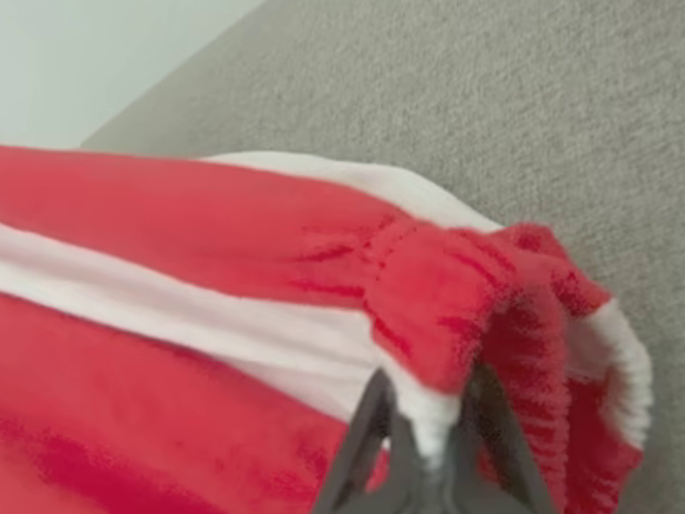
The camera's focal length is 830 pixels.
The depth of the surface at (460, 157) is 19 cm.
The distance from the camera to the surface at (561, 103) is 18 cm.
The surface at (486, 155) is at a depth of 19 cm.
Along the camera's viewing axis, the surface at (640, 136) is 16 cm out.
